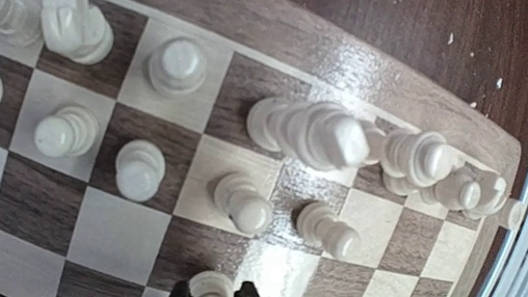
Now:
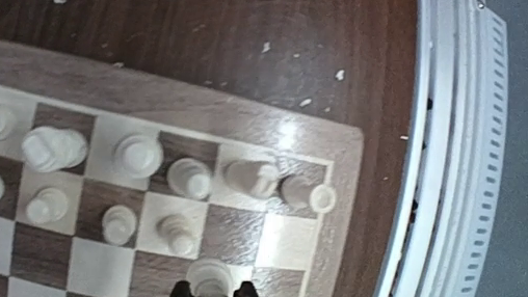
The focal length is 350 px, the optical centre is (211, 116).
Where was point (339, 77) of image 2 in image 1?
[498, 85]
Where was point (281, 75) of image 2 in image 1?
[460, 71]
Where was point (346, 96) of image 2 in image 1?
[500, 106]
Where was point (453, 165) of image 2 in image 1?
out of view
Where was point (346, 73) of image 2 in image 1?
[503, 82]
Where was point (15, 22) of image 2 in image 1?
out of view
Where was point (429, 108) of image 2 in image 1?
out of view
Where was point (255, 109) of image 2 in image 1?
[458, 107]
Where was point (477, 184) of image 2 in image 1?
out of view
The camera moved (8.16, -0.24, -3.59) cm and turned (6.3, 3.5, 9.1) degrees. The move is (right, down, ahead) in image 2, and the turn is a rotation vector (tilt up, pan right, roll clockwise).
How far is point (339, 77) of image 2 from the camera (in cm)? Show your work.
In image 1: (498, 85)
Lens distortion: too large to triangulate
Depth by eye ≈ 21.6 cm
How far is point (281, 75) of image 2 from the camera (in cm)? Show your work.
In image 1: (460, 71)
Lens distortion: too large to triangulate
Depth by eye ≈ 20.7 cm
